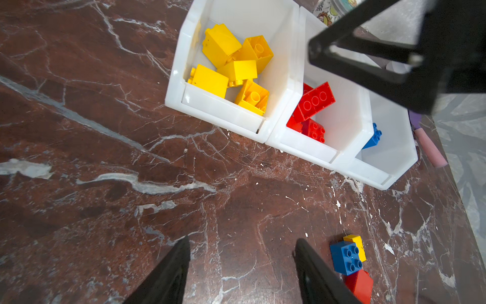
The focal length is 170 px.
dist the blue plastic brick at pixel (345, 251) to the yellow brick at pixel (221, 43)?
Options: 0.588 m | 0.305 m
0.305 m
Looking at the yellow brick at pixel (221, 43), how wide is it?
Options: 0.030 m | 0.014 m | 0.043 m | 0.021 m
0.043 m
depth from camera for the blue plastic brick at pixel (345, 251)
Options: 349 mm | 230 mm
230 mm
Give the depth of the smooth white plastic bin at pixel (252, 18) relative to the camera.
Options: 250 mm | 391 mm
250 mm
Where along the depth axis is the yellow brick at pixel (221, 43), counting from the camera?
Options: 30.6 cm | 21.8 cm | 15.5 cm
21.8 cm
